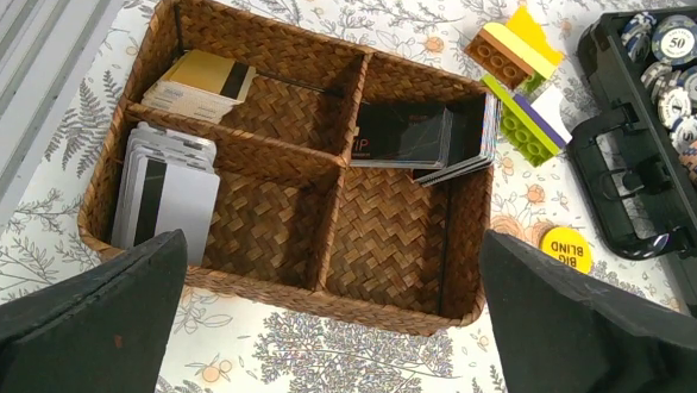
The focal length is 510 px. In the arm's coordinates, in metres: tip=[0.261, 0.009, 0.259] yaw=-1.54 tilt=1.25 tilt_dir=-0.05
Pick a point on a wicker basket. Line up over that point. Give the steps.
Wicker basket: at (360, 264)
Spot straight below the gripper: (259, 324)
Offset right in the picture ≈ 0.077 m
Offset up in the picture ≈ 0.048 m
Picture right, in the arm's axes = (cos(yaw), sin(yaw)) = (cos(-1.54), sin(-1.54)) = (0.031, -1.000)
Picture up, in the arm's axes = (-sin(yaw), cos(yaw)) = (1.000, 0.031)
Move = offset right · picture right + offset up · picture up = 0.077 · (0.031, -1.000) + 0.048 · (1.000, 0.031) = (0.050, -0.076) m
New position = tip + move = (0.261, 0.009) + (0.050, -0.076) = (0.311, -0.067) m
Length of the move = √(0.050² + (-0.076)²) = 0.091 m
Lined up before moving (within 0.02 m)? 0.091 ≥ 0.02, so no
